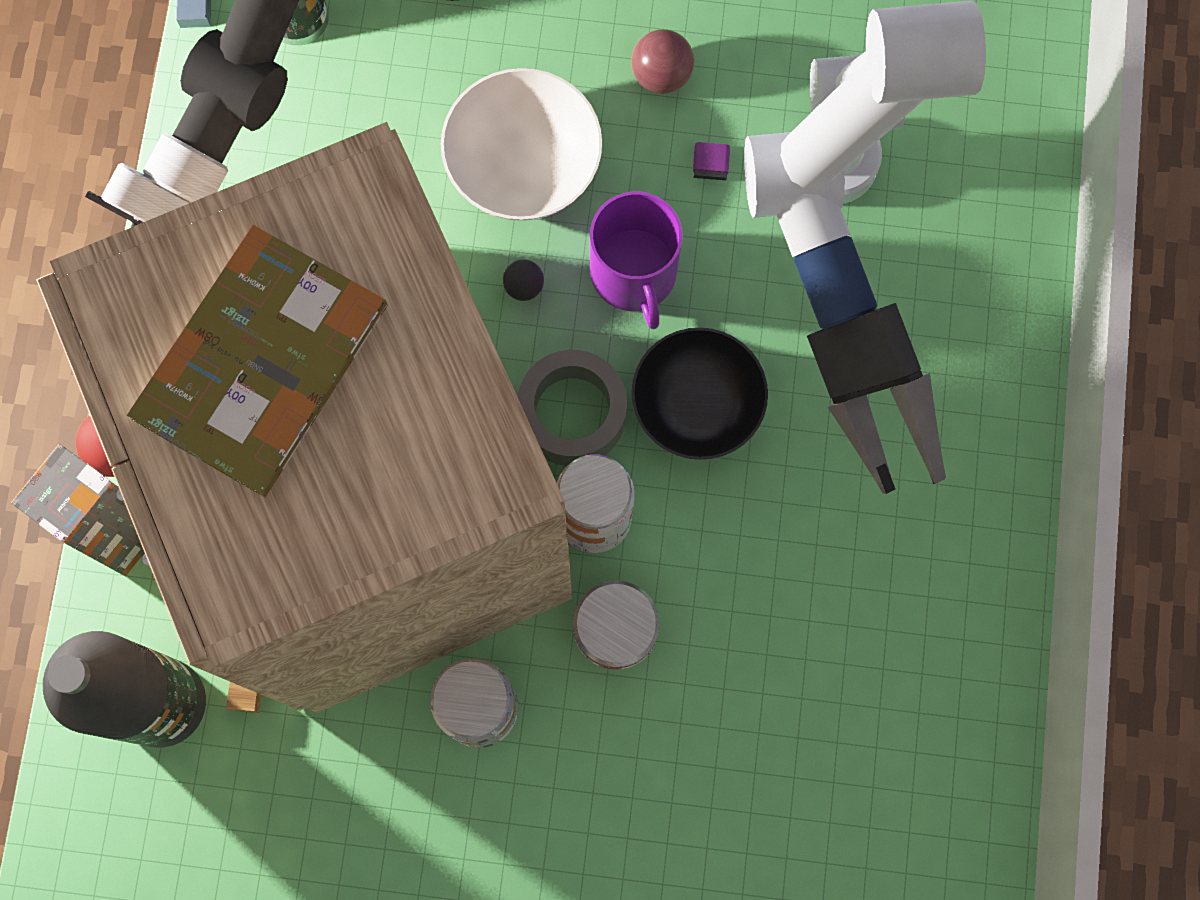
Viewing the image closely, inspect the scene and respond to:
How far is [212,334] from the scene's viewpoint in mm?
1249

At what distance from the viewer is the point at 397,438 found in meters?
1.246

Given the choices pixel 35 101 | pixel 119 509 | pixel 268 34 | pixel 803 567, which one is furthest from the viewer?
pixel 35 101

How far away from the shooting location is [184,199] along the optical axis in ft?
4.893

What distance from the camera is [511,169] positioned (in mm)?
1794

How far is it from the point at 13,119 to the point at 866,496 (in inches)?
58.98

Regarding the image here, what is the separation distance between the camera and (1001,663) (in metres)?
1.685

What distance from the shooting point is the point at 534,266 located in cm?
173.6

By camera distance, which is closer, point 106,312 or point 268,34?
point 106,312

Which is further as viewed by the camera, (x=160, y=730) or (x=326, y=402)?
(x=160, y=730)

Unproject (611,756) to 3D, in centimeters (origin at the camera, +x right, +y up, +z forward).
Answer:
(1.1, -30.1, 166.3)

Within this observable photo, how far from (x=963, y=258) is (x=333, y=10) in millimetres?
727

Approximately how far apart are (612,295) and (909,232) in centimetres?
32.6

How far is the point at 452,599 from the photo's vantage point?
1384mm

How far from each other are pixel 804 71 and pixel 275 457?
85.6 centimetres

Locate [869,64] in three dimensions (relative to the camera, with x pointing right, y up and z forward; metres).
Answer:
(0.218, 0.312, 1.369)

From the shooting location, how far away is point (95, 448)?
5.466ft
